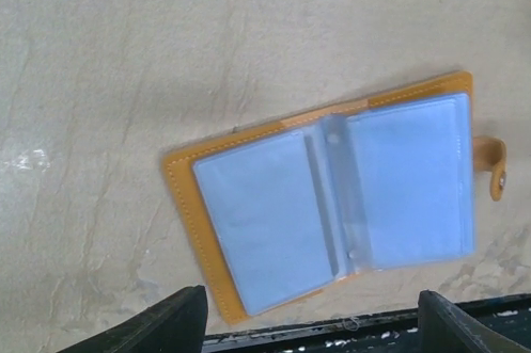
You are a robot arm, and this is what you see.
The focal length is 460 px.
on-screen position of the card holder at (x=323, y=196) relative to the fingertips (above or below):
Above.
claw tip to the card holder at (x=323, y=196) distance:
96 mm.
